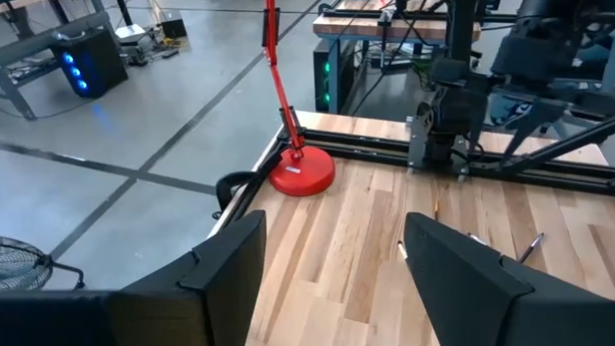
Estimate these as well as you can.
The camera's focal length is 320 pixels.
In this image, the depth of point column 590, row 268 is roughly 20.9 in.
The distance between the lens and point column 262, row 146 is 102.9 in.
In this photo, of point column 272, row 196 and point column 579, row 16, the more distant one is point column 272, row 196.
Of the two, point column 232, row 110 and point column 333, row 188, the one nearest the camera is point column 333, row 188.
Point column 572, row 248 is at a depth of 22.2 in.
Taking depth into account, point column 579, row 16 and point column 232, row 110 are 117.6 in apart.
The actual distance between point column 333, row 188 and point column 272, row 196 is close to 5.4 in.
